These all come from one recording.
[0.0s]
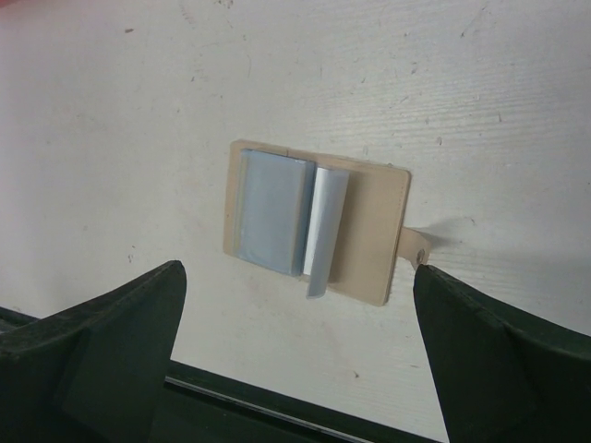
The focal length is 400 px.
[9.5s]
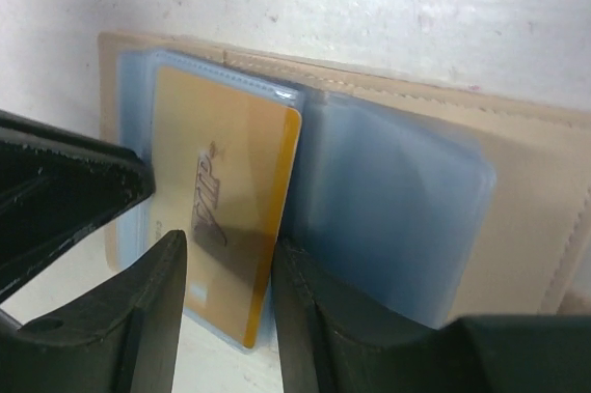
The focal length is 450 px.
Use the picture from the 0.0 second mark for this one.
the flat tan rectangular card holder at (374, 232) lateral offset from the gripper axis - Right: 5 cm
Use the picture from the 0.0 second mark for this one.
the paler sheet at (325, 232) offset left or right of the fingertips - Right: 2 cm
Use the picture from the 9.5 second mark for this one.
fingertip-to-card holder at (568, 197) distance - 9 cm
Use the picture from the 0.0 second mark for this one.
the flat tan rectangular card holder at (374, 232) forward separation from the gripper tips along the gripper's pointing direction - 11 cm
